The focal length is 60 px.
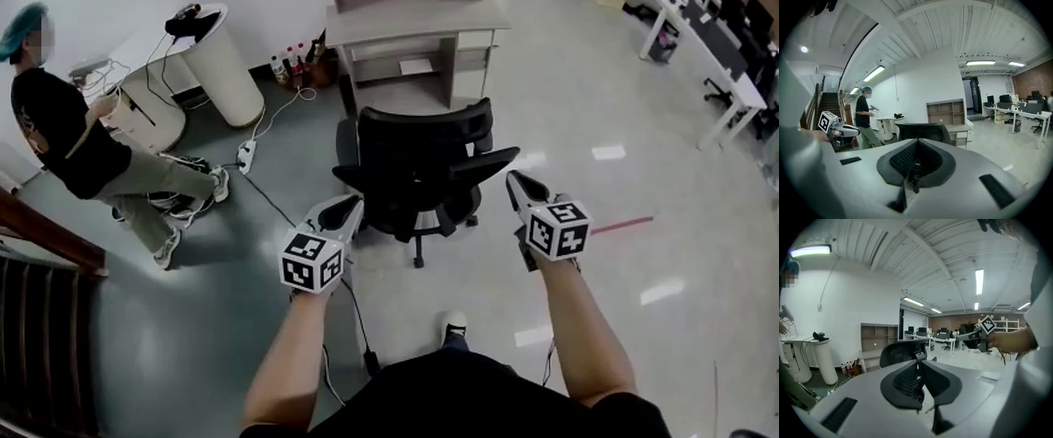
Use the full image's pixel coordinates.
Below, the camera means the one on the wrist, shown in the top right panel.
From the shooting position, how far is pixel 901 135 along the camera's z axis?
43.5cm

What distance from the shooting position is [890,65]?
7.296 feet

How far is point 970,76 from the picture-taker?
118.27 inches

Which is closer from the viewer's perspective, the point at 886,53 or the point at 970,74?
the point at 886,53

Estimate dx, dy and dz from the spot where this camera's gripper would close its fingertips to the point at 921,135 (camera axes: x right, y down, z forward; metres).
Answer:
(0.034, 0.108, 0.251)

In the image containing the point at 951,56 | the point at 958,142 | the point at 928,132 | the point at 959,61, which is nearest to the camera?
the point at 928,132

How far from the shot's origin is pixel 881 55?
1548mm

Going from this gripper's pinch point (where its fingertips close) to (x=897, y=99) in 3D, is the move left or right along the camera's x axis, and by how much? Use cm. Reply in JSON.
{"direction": "left", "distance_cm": 66.9}

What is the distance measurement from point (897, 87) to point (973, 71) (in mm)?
4325

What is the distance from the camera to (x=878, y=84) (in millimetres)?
2628

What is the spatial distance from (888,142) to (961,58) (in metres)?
4.069

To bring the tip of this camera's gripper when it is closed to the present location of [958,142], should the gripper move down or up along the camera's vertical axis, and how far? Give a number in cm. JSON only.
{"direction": "down", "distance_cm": 69.2}

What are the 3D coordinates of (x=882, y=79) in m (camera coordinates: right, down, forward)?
(-1.486, -1.213, 2.481)

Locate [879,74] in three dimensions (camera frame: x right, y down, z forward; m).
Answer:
(-1.733, -1.540, 2.568)

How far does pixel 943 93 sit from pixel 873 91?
317.1cm

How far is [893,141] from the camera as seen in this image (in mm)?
1940

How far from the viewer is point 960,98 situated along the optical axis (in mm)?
1430

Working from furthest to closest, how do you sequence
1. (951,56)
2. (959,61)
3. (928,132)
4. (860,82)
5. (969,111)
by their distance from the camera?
(969,111) > (860,82) > (959,61) > (951,56) > (928,132)

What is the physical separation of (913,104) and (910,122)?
0.589 meters

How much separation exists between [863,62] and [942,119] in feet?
10.245

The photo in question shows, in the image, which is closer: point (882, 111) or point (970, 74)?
point (882, 111)

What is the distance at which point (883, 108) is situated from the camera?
252.4 centimetres

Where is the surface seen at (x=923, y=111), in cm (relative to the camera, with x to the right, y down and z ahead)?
(18.3, 10.7, 184.8)

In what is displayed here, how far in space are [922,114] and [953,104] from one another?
867mm

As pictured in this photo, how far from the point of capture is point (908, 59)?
1931 mm

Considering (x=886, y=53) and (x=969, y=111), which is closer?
(x=886, y=53)

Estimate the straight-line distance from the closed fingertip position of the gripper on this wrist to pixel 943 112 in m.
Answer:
1.598
